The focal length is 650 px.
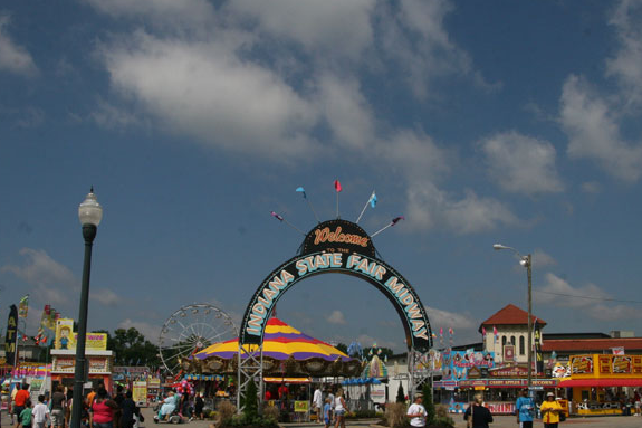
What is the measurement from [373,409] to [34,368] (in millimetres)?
22279

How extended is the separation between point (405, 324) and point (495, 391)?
2547cm

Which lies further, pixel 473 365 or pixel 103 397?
pixel 473 365

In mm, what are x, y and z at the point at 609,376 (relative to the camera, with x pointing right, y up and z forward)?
(20684, -11642, 45874)

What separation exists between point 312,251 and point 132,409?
426 inches

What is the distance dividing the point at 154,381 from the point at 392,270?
38.5 metres

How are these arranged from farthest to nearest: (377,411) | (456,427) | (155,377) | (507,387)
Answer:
(155,377) > (507,387) > (377,411) > (456,427)

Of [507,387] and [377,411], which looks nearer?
[377,411]

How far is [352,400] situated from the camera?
41.0 metres

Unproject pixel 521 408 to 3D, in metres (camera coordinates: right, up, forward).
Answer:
(6.21, -6.01, 19.73)

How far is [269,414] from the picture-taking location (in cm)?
2541

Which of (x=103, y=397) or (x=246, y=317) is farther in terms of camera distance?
(x=246, y=317)

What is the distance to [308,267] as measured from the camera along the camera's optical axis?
27.7m

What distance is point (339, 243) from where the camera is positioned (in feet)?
93.1

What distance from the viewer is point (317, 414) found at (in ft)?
110

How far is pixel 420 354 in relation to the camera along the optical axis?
28522 millimetres

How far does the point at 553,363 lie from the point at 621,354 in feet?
17.6

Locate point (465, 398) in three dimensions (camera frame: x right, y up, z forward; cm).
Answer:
(1076, -1378, 4782)

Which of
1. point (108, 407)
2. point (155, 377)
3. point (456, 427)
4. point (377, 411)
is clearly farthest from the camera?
point (155, 377)

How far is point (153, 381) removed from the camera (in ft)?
196

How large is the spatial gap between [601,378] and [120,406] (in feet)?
124

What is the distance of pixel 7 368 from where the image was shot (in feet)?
162

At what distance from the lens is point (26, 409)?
61.9 feet
